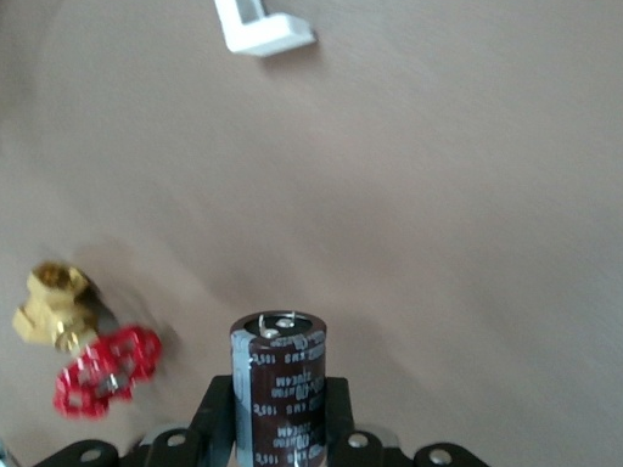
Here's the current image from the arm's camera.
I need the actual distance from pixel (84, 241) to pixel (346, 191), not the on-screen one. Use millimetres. 136
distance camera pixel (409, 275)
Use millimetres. 197
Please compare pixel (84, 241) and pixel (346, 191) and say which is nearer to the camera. pixel (346, 191)
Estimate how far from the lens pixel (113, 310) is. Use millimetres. 240
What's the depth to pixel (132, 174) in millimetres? 221
